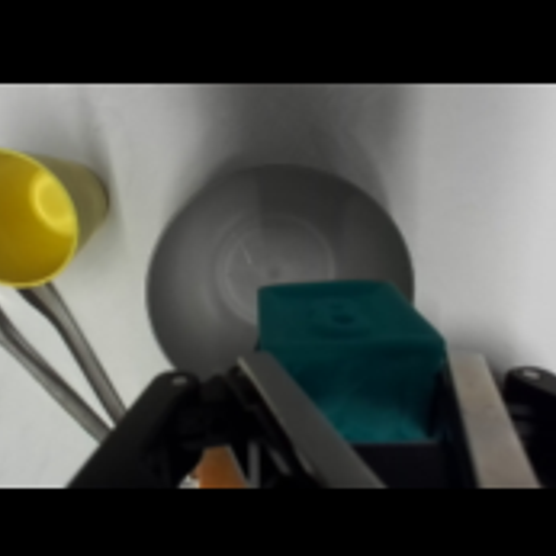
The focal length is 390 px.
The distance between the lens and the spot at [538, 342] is 34 centimetres.
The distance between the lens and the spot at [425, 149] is 29 centimetres.
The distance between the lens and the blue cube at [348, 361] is 12 centimetres.
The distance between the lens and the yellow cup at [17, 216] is 26 centimetres.
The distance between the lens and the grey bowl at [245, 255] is 30 centimetres.
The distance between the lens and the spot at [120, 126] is 27 centimetres.
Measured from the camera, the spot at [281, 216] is 29 centimetres away.
